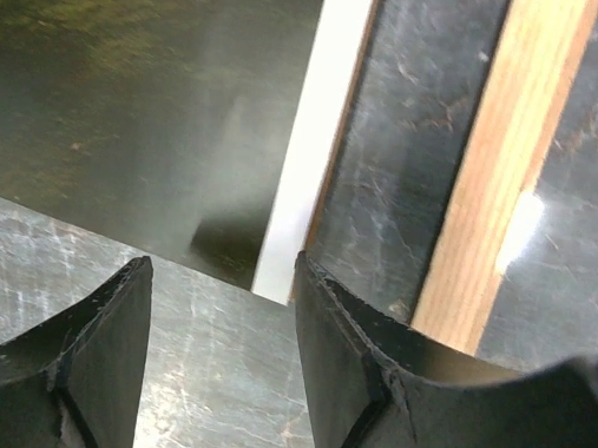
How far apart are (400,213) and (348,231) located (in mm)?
16

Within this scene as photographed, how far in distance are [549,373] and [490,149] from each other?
0.311 feet

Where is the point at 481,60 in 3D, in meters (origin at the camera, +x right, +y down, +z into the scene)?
(0.047, -0.043, 0.141)

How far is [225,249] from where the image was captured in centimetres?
16.8

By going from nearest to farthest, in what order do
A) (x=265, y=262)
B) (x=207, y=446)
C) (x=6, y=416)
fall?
1. (x=6, y=416)
2. (x=265, y=262)
3. (x=207, y=446)

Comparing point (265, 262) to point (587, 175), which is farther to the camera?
point (265, 262)

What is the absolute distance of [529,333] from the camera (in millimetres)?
155

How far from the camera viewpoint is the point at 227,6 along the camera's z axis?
0.490ft

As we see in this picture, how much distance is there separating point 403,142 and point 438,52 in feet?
0.08

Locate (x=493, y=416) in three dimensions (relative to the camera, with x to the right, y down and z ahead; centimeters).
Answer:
(1.6, 1.6, 4.7)

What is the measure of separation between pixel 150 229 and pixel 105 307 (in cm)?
8.0

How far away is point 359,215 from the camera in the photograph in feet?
0.52

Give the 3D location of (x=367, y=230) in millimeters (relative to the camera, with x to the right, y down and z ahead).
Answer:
(20, 2, 159)

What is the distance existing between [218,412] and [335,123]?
4.49 inches

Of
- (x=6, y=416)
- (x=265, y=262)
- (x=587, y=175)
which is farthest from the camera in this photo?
(x=265, y=262)

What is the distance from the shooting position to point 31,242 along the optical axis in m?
0.19

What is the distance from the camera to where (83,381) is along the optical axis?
7.2 centimetres

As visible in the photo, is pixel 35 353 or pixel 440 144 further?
pixel 440 144

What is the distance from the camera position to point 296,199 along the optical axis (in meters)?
0.16

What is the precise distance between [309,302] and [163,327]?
0.289ft

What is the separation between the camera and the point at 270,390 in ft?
0.59

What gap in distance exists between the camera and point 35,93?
17.1cm
